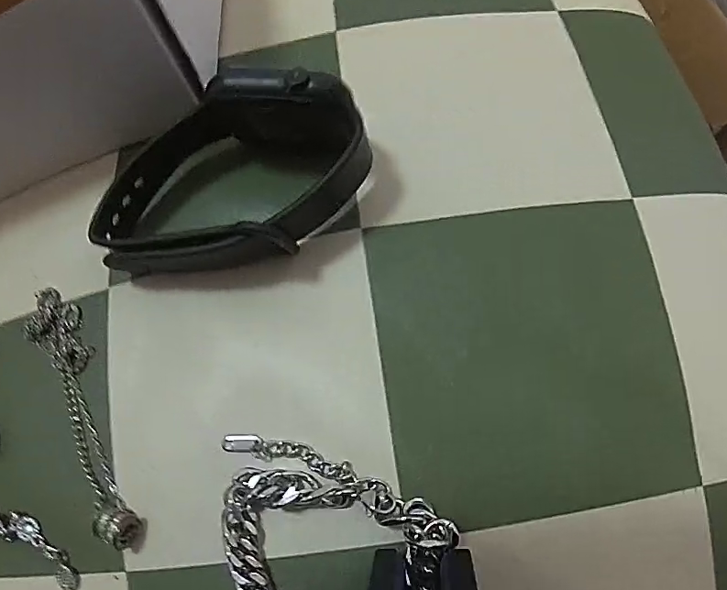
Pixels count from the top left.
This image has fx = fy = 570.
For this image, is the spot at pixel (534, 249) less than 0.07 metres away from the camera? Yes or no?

No

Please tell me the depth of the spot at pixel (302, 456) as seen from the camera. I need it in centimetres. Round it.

13 centimetres.

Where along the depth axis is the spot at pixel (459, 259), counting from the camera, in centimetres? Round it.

About 14 centimetres.

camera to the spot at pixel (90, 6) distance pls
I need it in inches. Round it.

5 inches, roughly.

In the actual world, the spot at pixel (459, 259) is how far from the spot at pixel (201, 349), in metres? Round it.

It's about 0.07 metres.

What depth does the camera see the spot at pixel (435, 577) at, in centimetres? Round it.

Approximately 11 centimetres.

